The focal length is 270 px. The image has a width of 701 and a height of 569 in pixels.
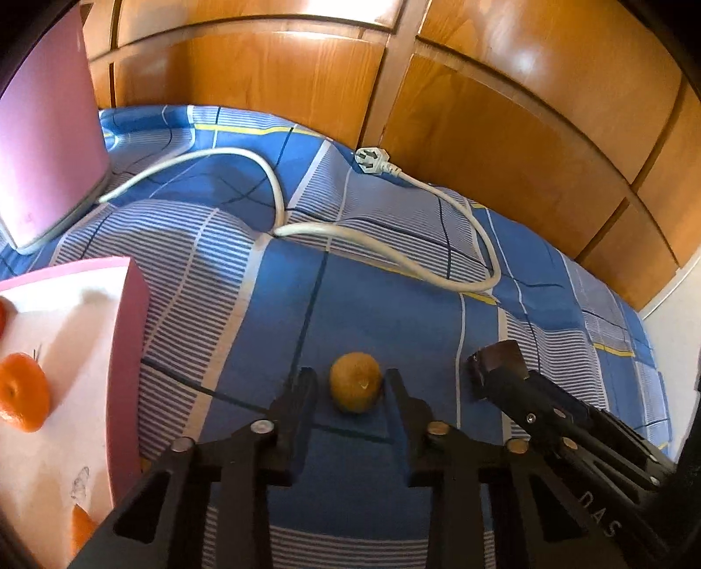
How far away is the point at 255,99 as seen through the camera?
0.220m

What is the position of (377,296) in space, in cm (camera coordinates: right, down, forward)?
(1.6, -0.5, 15.0)

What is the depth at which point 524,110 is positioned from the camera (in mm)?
187

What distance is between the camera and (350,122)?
243 mm

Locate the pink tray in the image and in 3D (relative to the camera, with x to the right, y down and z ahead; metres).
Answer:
(132, 333), at (-0.101, 0.013, 0.096)

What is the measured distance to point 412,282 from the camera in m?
0.161

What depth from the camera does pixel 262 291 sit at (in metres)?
0.141

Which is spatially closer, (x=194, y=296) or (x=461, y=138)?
(x=194, y=296)

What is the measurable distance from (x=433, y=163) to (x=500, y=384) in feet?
0.832

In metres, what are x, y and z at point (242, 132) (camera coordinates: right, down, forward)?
(-0.114, -0.186, 0.232)

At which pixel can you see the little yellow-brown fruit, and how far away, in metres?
(355,382), 0.115 metres

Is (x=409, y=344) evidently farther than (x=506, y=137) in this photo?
No

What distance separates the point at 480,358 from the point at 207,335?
0.481ft

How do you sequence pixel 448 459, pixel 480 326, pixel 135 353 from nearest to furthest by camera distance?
1. pixel 448 459
2. pixel 135 353
3. pixel 480 326

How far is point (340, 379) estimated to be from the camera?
11.7cm

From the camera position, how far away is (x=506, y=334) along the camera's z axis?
16.6 centimetres

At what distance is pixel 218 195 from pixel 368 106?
0.185 m

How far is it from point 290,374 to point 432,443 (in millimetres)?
77

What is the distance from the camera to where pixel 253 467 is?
0.198ft

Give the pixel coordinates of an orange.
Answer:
(22, 392)
